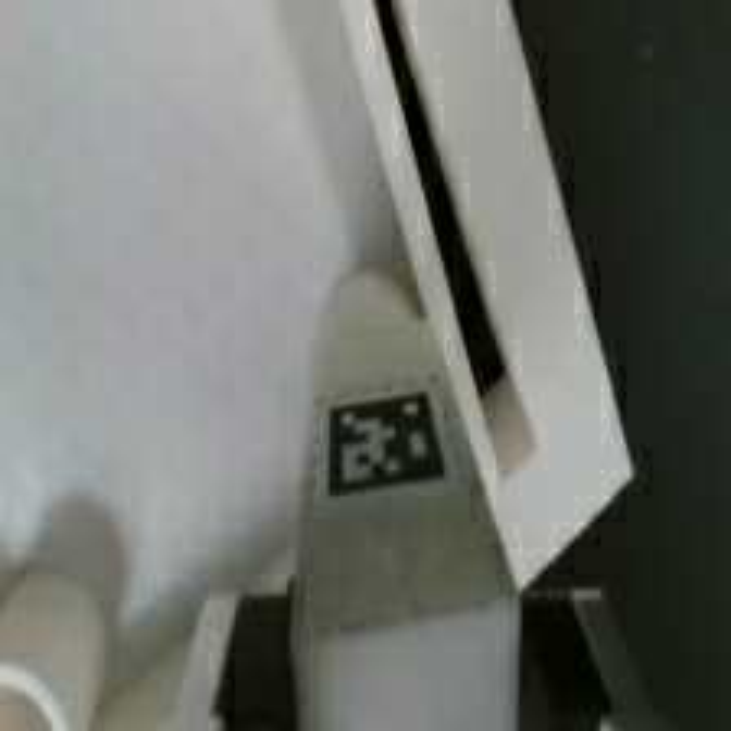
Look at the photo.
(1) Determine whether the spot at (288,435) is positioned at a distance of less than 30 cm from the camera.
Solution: yes
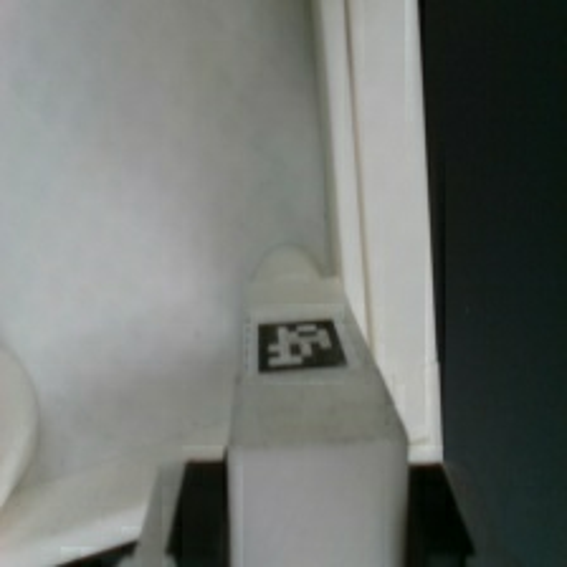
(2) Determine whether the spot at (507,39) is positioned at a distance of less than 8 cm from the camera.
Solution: no
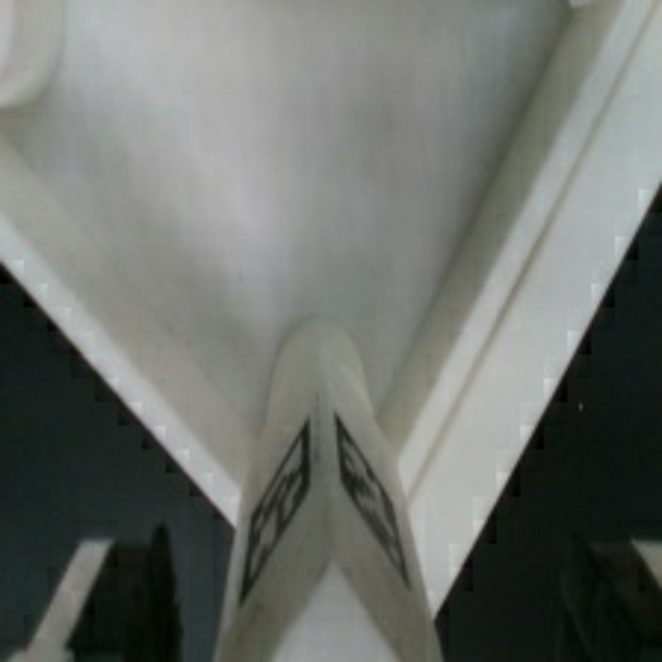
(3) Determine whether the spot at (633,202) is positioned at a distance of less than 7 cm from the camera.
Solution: no
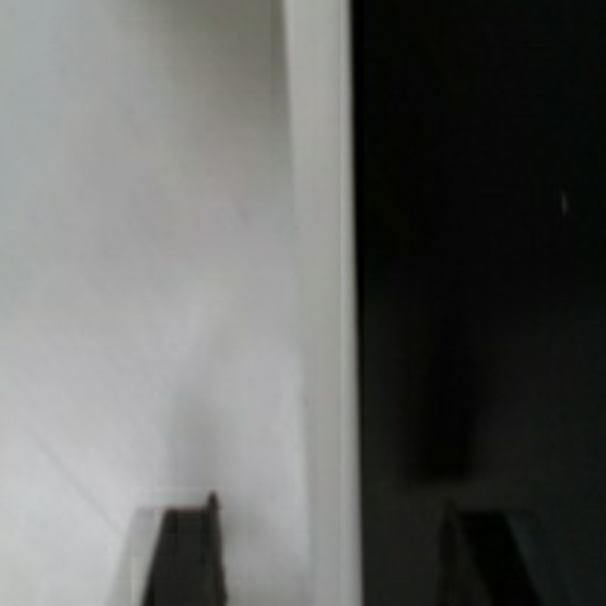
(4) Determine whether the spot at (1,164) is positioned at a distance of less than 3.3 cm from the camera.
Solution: no
